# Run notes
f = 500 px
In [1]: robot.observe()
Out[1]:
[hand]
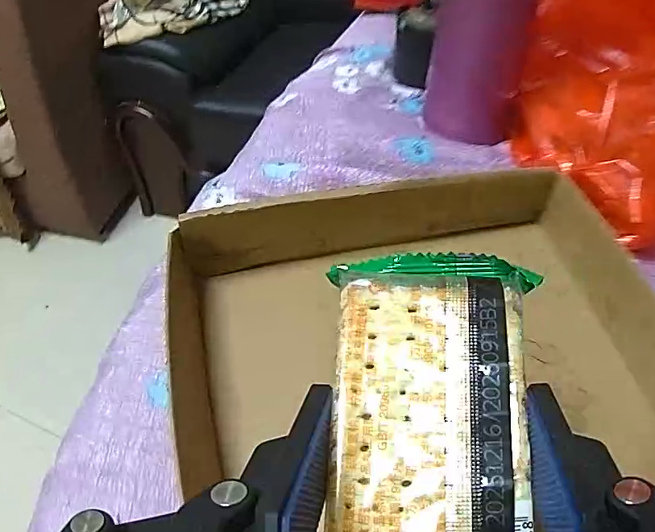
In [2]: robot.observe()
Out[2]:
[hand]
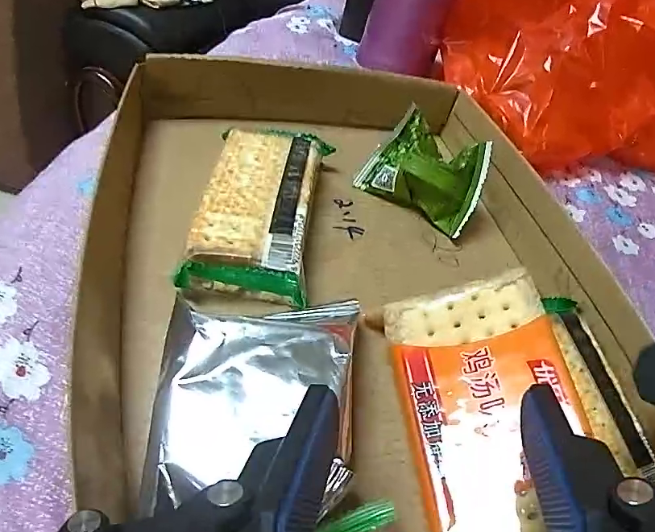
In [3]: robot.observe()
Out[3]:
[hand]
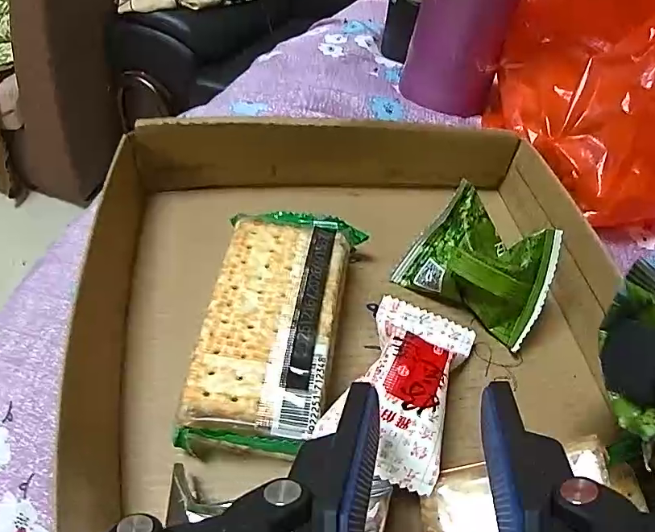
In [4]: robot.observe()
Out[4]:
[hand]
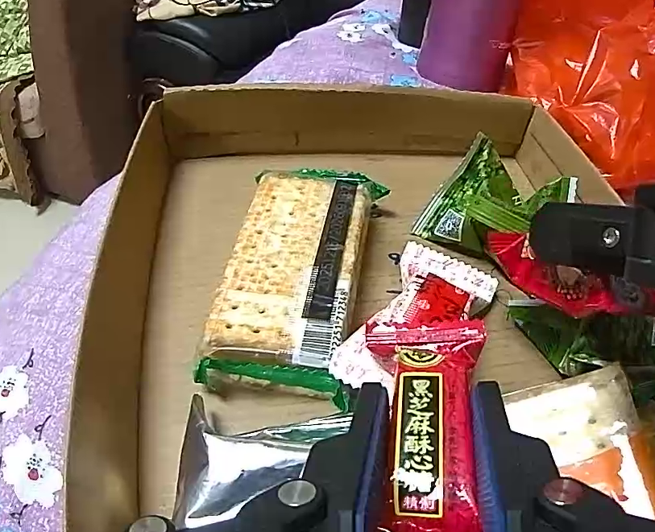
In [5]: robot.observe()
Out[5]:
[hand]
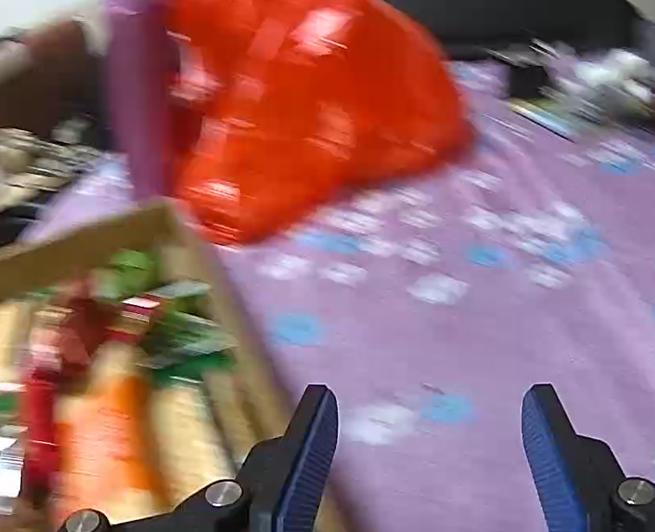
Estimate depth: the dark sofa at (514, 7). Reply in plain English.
Looking through the camera, the dark sofa at (514, 7) is about 1337 mm away.
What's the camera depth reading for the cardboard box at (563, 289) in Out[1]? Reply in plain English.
Along the camera's viewing axis, the cardboard box at (563, 289) in Out[1] is 238 mm out.
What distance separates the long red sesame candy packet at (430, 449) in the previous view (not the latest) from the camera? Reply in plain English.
The long red sesame candy packet at (430, 449) in the previous view (not the latest) lies at roughly 103 mm from the camera.
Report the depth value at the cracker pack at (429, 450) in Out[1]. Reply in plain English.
The cracker pack at (429, 450) in Out[1] sits 100 mm from the camera.
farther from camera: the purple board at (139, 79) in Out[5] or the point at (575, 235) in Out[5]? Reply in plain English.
Comparing how far the purple board at (139, 79) in Out[5] and the point at (575, 235) in Out[5] are from the camera, the farther is the purple board at (139, 79) in Out[5].
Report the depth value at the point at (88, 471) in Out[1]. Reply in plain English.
Seen from the camera, the point at (88, 471) in Out[1] lies at a depth of 187 mm.
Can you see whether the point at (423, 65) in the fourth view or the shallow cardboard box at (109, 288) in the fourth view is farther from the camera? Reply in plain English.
Between the point at (423, 65) in the fourth view and the shallow cardboard box at (109, 288) in the fourth view, the more distant from the lens is the point at (423, 65) in the fourth view.
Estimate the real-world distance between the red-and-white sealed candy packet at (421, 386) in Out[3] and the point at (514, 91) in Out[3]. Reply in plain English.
The point at (514, 91) in Out[3] lies at a distance from the red-and-white sealed candy packet at (421, 386) in Out[3] of about 220 mm.
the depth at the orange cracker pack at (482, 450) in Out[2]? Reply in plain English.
Relative to the camera, the orange cracker pack at (482, 450) in Out[2] sits at a depth of 135 mm.
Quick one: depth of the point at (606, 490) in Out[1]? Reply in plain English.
The point at (606, 490) in Out[1] lies at roughly 70 mm from the camera.
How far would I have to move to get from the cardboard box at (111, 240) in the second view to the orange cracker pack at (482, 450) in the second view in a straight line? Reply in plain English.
The real-world distance between the cardboard box at (111, 240) in the second view and the orange cracker pack at (482, 450) in the second view is approximately 157 mm.
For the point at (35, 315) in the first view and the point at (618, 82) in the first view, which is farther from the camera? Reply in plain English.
Of the point at (35, 315) in the first view and the point at (618, 82) in the first view, the one farther from the camera is the point at (35, 315) in the first view.
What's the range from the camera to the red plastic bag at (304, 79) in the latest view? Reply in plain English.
The distance from the camera to the red plastic bag at (304, 79) in the latest view comes out to 337 mm.
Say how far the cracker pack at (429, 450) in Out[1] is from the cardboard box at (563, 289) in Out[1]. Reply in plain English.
A string stretched from the cracker pack at (429, 450) in Out[1] to the cardboard box at (563, 289) in Out[1] would measure 174 mm.
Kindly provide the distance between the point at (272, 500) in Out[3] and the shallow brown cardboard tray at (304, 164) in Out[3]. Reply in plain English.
The segment joining the point at (272, 500) in Out[3] and the shallow brown cardboard tray at (304, 164) in Out[3] has a length of 185 mm.
